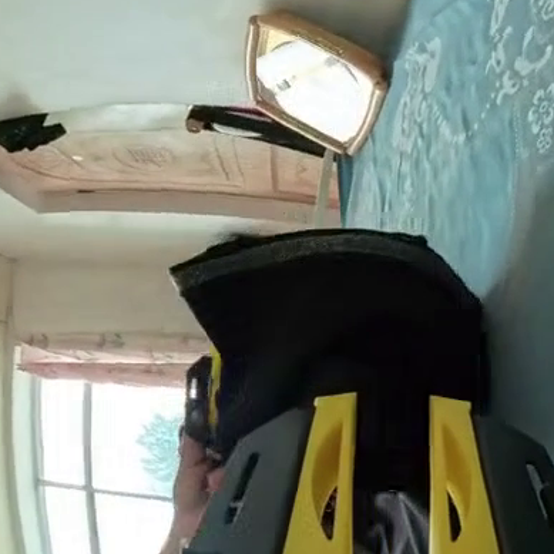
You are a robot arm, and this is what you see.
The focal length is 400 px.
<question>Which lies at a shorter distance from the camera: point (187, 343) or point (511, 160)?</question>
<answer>Should be point (511, 160).</answer>
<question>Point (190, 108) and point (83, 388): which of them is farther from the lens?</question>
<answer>It would be point (83, 388).</answer>
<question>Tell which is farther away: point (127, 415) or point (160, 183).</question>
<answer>I'd go with point (127, 415).</answer>
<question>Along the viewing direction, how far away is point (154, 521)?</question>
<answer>Somewhere near 3.4 m.</answer>
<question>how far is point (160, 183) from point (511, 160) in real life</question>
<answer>My estimate is 2.2 m.</answer>
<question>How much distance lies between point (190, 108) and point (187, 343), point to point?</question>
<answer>Just about 2.1 m.</answer>
